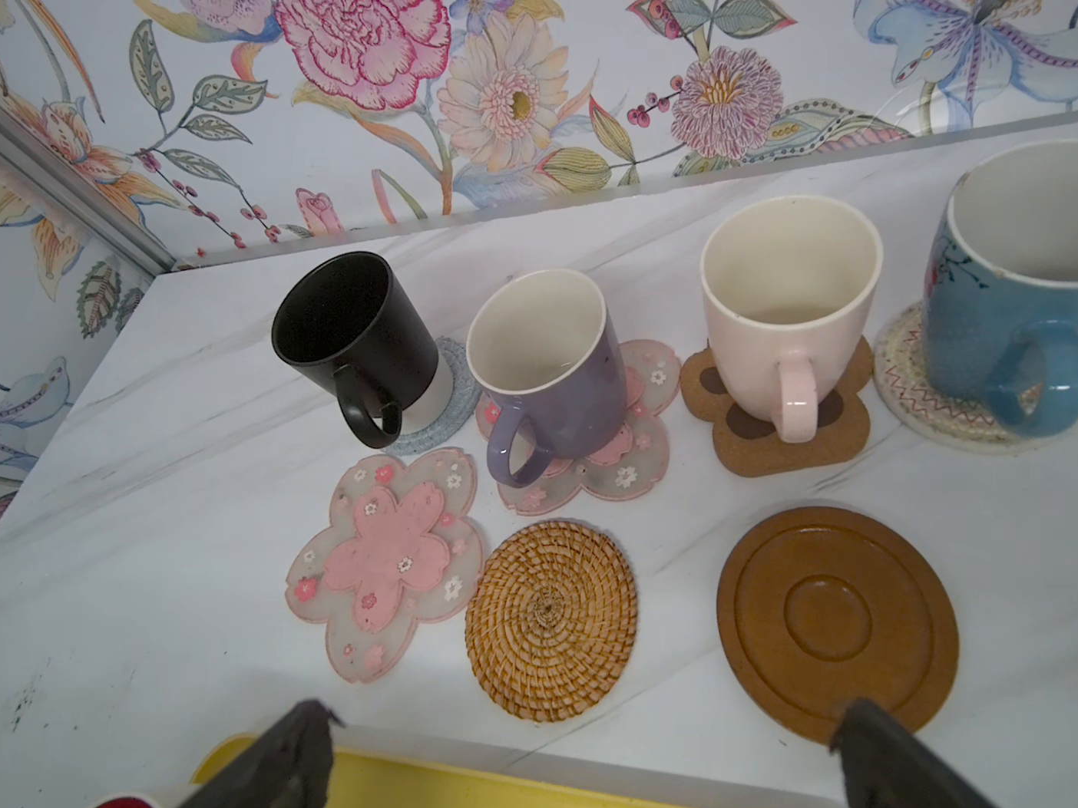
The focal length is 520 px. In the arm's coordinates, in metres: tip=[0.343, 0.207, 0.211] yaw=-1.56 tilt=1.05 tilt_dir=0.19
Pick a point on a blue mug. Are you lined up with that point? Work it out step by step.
Blue mug: pixel (1071, 219)
Going straight down, the gripper lands at: (689, 759)
Gap right in the image ≈ 0.209 m
Gap up in the image ≈ 0.199 m
Image right, in the arm's axes = (cos(yaw), sin(yaw)) = (cos(-1.56), sin(-1.56)) = (0.011, -1.000)
Image up, in the arm's axes = (-sin(yaw), cos(yaw)) = (1.000, 0.011)
Move = gap right × image right + gap up × image up = 0.209 × (0.011, -1.000) + 0.199 × (1.000, 0.011) = (0.201, -0.207) m
Target = tip + move = (0.343, 0.207) + (0.201, -0.207) = (0.544, 0.000) m
Length of the move = √(0.201² + (-0.207)²) = 0.289 m
Lined up (within 0.02 m)? 0.289 ≥ 0.02, so no
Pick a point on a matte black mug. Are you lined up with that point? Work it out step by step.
Matte black mug: pixel (370, 331)
Going straight down, the gripper lands at: (689, 759)
Gap right in the image ≈ -0.155 m
Gap up in the image ≈ 0.209 m
Image right, in the arm's axes = (cos(yaw), sin(yaw)) = (cos(-1.56), sin(-1.56)) = (0.011, -1.000)
Image up, in the arm's axes = (-sin(yaw), cos(yaw)) = (1.000, 0.011)
Move = gap right × image right + gap up × image up = -0.155 × (0.011, -1.000) + 0.209 × (1.000, 0.011) = (0.207, 0.157) m
Target = tip + move = (0.343, 0.207) + (0.207, 0.157) = (0.550, 0.364) m
Length of the move = √(0.207² + 0.157²) = 0.260 m
Lined up (within 0.02 m)? 0.260 ≥ 0.02, so no
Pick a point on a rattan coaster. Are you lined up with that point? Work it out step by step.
Rattan coaster: pixel (554, 605)
Going straight down, the gripper lands at: (689, 759)
Gap right in the image ≈ -0.070 m
Gap up in the image ≈ 0.075 m
Image right, in the arm's axes = (cos(yaw), sin(yaw)) = (cos(-1.56), sin(-1.56)) = (0.011, -1.000)
Image up, in the arm's axes = (-sin(yaw), cos(yaw)) = (1.000, 0.011)
Move = gap right × image right + gap up × image up = -0.070 × (0.011, -1.000) + 0.075 × (1.000, 0.011) = (0.074, 0.071) m
Target = tip + move = (0.343, 0.207) + (0.074, 0.071) = (0.417, 0.278) m
Length of the move = √(0.074² + 0.071²) = 0.103 m
Lined up (within 0.02 m)? 0.103 ≥ 0.02, so no
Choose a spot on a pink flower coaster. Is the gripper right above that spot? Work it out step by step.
Pink flower coaster: pixel (380, 577)
Going straight down, the gripper lands at: (689, 759)
Gap right in the image ≈ -0.197 m
Gap up in the image ≈ 0.103 m
Image right, in the arm's axes = (cos(yaw), sin(yaw)) = (cos(-1.56), sin(-1.56)) = (0.011, -1.000)
Image up, in the arm's axes = (-sin(yaw), cos(yaw)) = (1.000, 0.011)
Move = gap right × image right + gap up × image up = -0.197 × (0.011, -1.000) + 0.103 × (1.000, 0.011) = (0.101, 0.198) m
Target = tip + move = (0.343, 0.207) + (0.101, 0.198) = (0.444, 0.405) m
Length of the move = √(0.101² + 0.198²) = 0.222 m
Lined up (within 0.02 m)? 0.222 ≥ 0.02, so no
